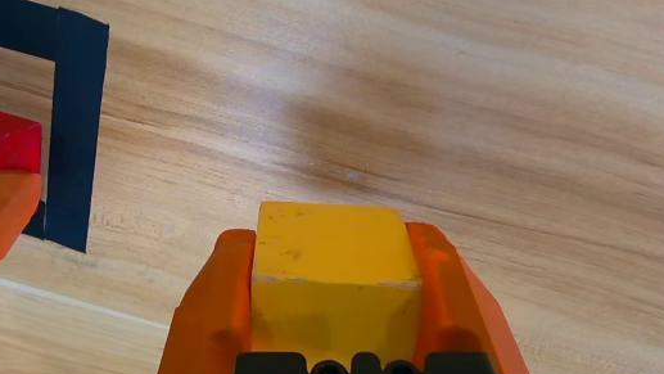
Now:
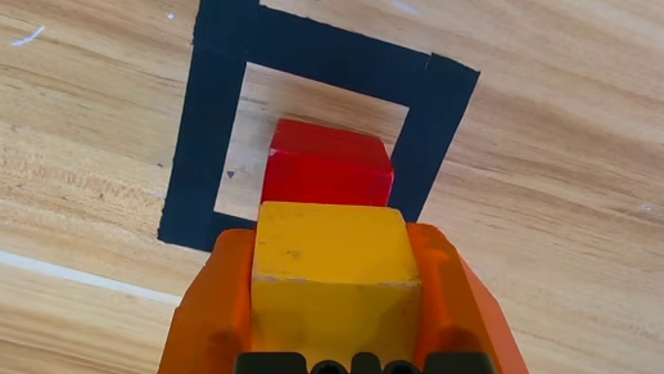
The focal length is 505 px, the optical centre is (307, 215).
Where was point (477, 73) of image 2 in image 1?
[106, 26]
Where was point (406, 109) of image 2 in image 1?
[53, 64]
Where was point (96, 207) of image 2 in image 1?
out of view
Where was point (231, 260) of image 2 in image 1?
on the gripper
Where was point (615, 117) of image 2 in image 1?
[249, 68]
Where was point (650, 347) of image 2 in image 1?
hidden
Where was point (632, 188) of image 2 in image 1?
[288, 141]
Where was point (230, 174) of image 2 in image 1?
out of view
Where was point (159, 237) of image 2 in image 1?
out of view
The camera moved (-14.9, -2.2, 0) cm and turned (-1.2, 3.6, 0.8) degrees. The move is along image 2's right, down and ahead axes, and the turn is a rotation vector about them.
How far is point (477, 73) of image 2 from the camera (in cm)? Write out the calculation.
Match in image 1: (106, 26)
Lens distortion: small
With the camera's turn undone = (106, 26) rotated by (1.2, -3.6, -0.8) degrees = (64, 12)
Shift in x = 64 - 477 = -413 px
Pixels from centre = 64 - 307 = -243 px
Depth = (focal length * move right - pixels from centre * move ahead) / shift = (505 * (-14.9) - (-243) * 0) / (-413) = (-7524.5 - 0) / (-413) = -7524.5 / (-413) = 18.2 cm
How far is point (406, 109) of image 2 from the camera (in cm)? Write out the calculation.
Match in image 1: (53, 64)
Lens distortion: small
With the camera's turn undone = (53, 64) rotated by (1.2, -3.6, -0.8) degrees = (8, 51)
Shift in x = 8 - 406 = -398 px
Pixels from centre = 8 - 307 = -299 px
Depth = (focal length * move right - pixels from centre * move ahead) / shift = (505 * (-14.9) - (-299) * 0) / (-398) = (-7524.5 - 0) / (-398) = -7524.5 / (-398) = 18.9 cm
